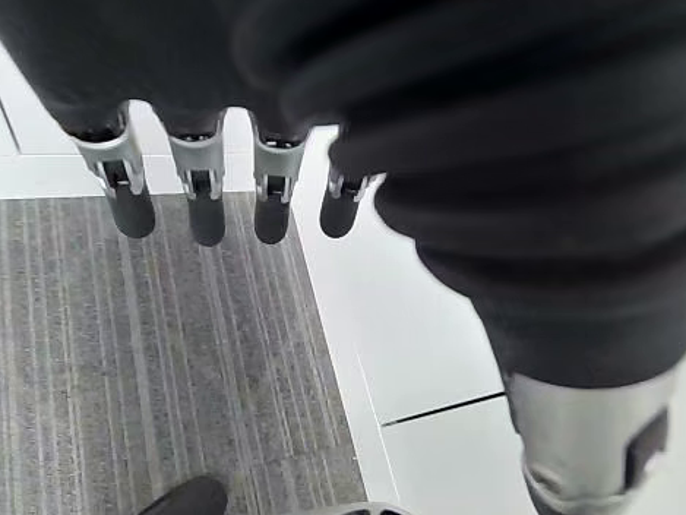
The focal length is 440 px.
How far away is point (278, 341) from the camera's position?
66.2 cm

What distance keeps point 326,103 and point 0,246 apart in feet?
2.29

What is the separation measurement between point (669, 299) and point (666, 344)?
11 millimetres

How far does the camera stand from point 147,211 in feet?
0.50

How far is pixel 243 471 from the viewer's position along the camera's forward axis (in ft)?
1.89

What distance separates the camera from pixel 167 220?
67.8 centimetres

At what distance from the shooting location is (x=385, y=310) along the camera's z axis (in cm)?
50.5

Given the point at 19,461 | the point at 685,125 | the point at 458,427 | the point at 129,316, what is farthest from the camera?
the point at 129,316

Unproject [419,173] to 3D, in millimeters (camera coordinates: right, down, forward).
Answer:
(11, -12, 66)

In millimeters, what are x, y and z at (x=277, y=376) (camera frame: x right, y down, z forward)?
(-98, 176, 640)

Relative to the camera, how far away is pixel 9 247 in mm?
585

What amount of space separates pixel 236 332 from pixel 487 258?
24.24 inches

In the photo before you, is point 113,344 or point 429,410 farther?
point 113,344

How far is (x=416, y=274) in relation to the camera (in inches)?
17.47

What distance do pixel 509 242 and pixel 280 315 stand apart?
0.64 metres

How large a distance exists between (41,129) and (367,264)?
1.369 feet

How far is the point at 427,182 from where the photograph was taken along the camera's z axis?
6.7 cm

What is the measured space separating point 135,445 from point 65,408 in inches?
3.91

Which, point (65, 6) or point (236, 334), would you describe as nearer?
point (65, 6)

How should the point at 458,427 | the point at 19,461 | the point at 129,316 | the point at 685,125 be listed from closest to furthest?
1. the point at 685,125
2. the point at 458,427
3. the point at 19,461
4. the point at 129,316

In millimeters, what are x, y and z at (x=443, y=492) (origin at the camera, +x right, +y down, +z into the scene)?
(100, 233, 432)

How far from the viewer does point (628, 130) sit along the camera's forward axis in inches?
2.08
